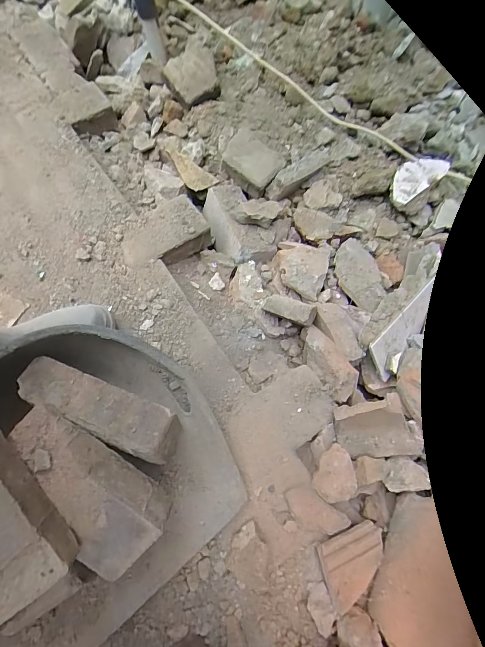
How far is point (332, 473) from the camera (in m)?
0.48
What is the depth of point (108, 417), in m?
0.44
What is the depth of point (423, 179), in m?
0.71
